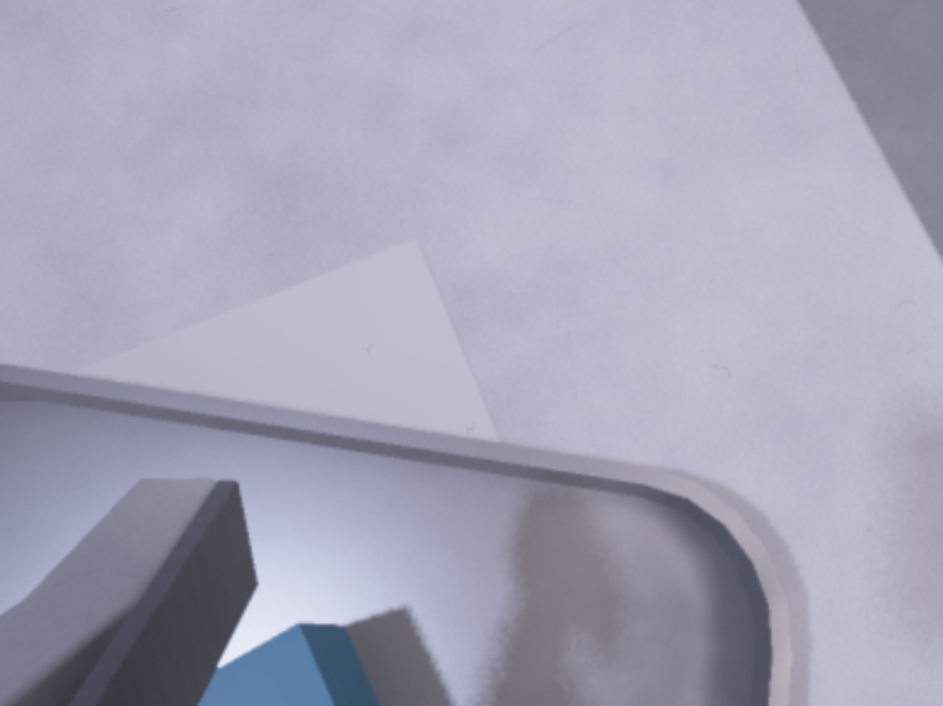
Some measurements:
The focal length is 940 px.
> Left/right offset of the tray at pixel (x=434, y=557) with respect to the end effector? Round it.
left 5 centimeters
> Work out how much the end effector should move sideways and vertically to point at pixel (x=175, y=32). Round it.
left 12 centimeters, up 3 centimeters
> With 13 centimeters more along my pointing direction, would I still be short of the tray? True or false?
false
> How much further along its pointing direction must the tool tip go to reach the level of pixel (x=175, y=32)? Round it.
16 centimeters
